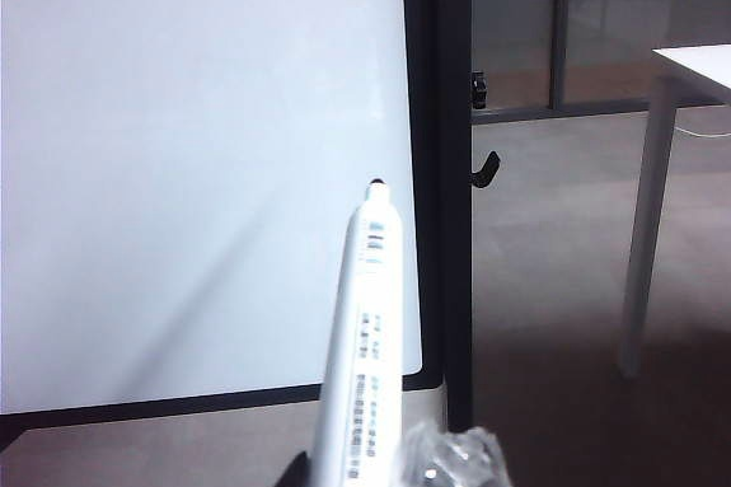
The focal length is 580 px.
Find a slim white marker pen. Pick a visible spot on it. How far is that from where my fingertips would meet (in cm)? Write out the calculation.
Where the fingertips would meet: pixel (360, 464), depth ≈ 9.6 cm
Slim white marker pen: pixel (365, 383), depth ≈ 10.1 cm
Forward = object depth - fingertip depth = 10.1 - 9.6 = 0.5 cm
Right of the fingertips ≈ 0.0 cm
Down from the fingertips ≈ -1.2 cm
Straight-line distance = sqrt(forward^2 + right^2 + down^2) = sqrt(0.5^2 + 0.0^2 + (-1.2)^2) = 1.3 cm
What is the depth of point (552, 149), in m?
2.819
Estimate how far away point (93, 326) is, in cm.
42.7
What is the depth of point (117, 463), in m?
1.369
